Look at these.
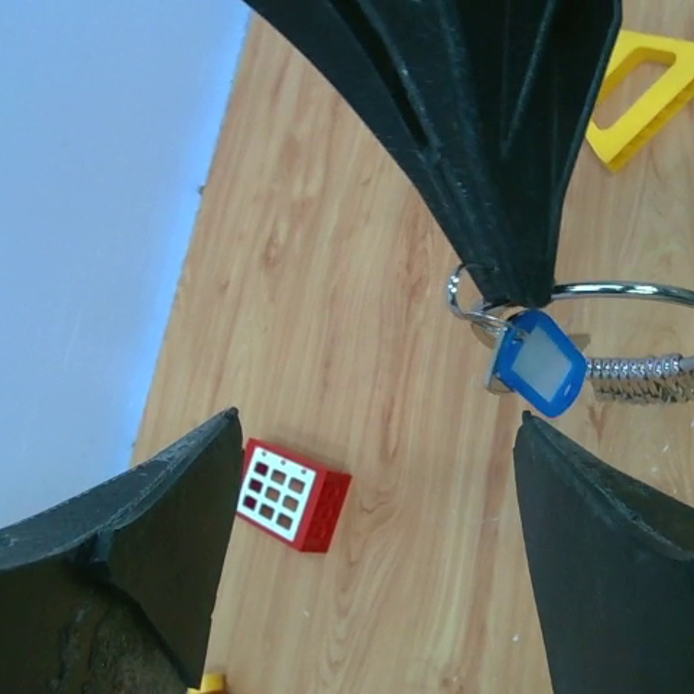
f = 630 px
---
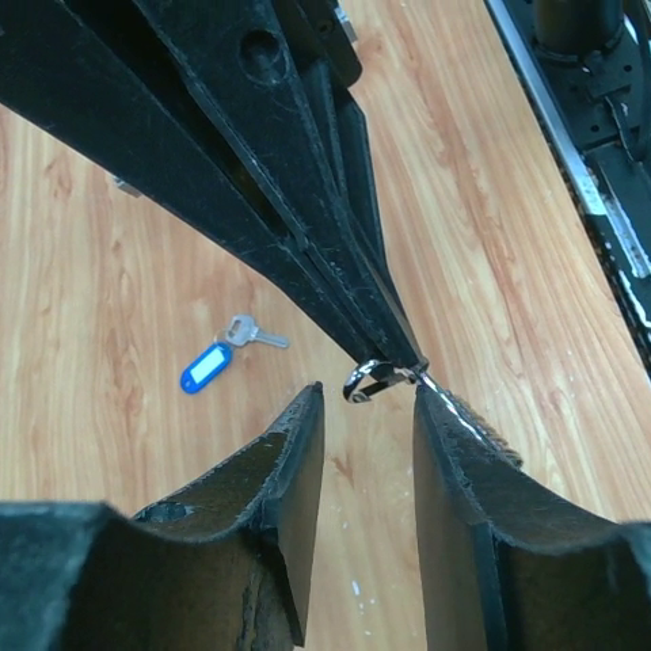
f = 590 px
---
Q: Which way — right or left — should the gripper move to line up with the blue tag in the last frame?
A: left
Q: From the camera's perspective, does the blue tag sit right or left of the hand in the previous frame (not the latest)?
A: right
